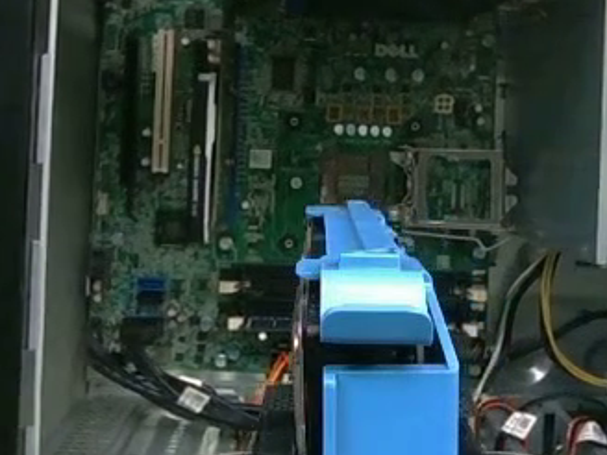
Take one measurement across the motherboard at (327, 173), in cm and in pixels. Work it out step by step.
Physical size ≈ 24.5 cm
Endpoints: (97, 161), (505, 183)
Size in the image = √((505 − 97)² + (183 − 161)²) = 409 px
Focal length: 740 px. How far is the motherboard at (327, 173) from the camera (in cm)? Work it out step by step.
Distance = focal length × physical size / size in the image = 740 × 24.5 / 409 = 44.3 cm
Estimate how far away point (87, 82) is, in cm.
42.3
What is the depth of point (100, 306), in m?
0.443
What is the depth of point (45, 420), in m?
0.370
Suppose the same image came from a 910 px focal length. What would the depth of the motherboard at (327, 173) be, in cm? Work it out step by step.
Distance = focal length × physical size / size in the image = 910 × 24.5 / 409 = 54.5 cm
